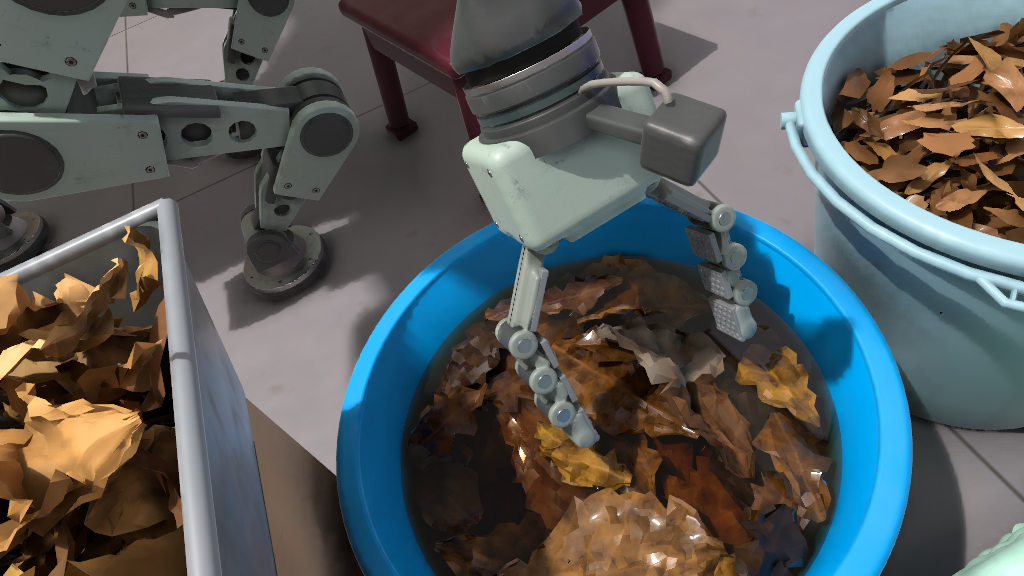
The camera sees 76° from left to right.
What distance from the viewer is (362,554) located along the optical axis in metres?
0.349

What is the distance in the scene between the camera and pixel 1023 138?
1.180 feet

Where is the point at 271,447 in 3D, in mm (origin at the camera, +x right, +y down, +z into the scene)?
(-133, 88, 363)

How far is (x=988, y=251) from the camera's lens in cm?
30.1

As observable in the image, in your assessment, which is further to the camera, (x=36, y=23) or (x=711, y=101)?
(x=711, y=101)

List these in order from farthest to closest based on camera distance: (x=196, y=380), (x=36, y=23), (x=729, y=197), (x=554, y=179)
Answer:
(x=729, y=197)
(x=36, y=23)
(x=554, y=179)
(x=196, y=380)

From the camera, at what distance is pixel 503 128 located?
28.5 cm

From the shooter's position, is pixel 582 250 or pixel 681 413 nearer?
pixel 681 413

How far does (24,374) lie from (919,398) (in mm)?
510

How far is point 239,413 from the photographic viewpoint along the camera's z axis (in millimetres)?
290

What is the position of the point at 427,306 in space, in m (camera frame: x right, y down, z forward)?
(-0.060, 0.013, 0.461)

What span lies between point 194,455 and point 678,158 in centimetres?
18.9

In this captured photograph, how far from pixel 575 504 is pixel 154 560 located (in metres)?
0.240

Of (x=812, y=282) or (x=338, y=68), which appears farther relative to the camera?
(x=338, y=68)

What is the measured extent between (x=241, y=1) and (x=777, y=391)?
2.385ft

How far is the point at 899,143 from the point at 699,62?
414mm

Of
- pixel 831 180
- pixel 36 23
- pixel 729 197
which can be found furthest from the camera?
pixel 729 197

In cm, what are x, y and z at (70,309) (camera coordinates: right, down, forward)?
(-17.3, 0.8, 25.7)

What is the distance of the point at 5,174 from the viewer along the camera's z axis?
48.3 centimetres

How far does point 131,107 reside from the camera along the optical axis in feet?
1.650

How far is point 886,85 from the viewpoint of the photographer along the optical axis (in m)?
0.422

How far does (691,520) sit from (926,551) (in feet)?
0.611

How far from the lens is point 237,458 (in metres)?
0.257
